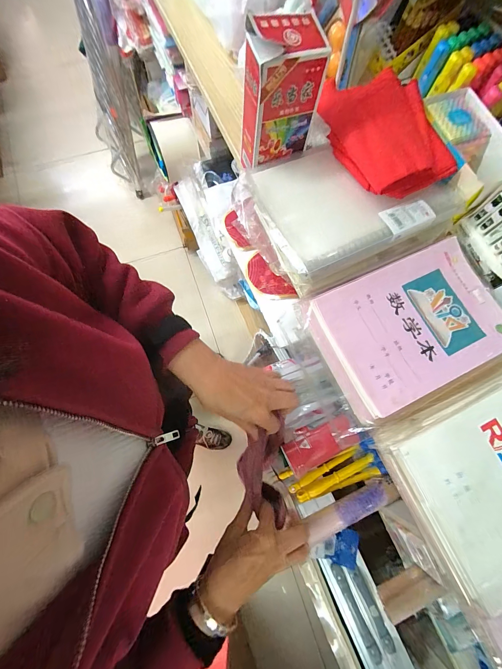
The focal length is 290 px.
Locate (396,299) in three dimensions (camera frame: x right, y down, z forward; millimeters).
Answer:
(217, -52, 428)

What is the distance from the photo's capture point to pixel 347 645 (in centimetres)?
66.2

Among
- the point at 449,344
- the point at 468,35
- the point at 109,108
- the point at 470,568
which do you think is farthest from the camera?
the point at 109,108

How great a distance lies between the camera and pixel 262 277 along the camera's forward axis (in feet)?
2.063

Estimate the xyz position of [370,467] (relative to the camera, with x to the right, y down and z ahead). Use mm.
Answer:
(260, 291, 625)

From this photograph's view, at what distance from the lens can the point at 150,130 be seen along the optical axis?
1004 mm

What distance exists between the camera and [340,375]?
0.398 meters

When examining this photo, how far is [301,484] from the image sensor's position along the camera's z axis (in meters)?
0.618

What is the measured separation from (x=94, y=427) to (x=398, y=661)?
92.5cm

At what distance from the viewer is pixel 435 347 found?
41.1 cm

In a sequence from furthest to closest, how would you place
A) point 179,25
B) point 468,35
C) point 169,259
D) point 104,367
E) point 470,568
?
point 169,259 → point 179,25 → point 468,35 → point 470,568 → point 104,367

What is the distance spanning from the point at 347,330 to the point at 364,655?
78.0 centimetres

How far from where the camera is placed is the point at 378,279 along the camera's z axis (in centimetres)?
43.0

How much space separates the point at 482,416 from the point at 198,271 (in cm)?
139.4

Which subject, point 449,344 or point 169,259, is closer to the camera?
point 449,344

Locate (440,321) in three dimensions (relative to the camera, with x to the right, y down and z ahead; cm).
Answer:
(28.1, -1.9, 42.5)

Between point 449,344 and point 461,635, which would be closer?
point 449,344

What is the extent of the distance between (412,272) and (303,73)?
307mm

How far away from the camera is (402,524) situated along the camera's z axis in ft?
1.763

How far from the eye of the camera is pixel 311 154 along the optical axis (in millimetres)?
470

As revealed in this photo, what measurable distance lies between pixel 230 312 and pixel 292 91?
1180 millimetres

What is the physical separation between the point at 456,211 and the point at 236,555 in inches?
22.11

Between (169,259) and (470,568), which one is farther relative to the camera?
(169,259)
